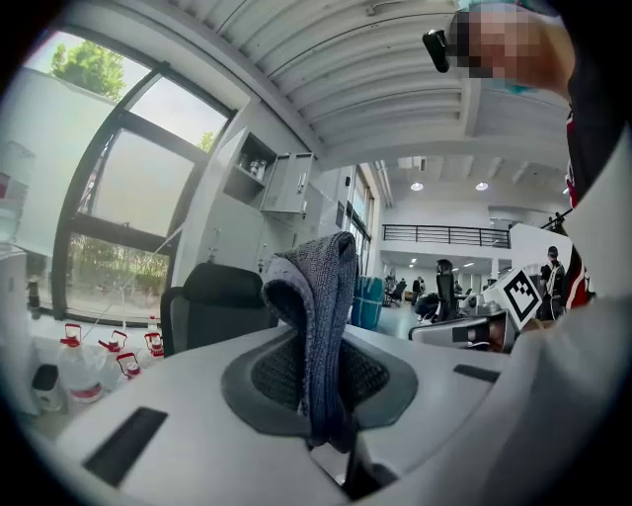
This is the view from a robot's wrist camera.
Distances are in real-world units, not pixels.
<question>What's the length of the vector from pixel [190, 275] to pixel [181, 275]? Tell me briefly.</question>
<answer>Pixel [190, 275] and pixel [181, 275] are 36.2 centimeters apart.</answer>
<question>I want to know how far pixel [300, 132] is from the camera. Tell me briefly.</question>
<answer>From the lens, pixel [300, 132] is about 157.6 centimeters away.</answer>
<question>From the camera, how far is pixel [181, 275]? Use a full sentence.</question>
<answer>From the viewpoint of this photo, pixel [181, 275] is 72.0 centimeters away.</answer>
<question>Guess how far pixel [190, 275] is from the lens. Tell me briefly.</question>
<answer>Pixel [190, 275] has a depth from the camera of 50.4 centimeters.</answer>
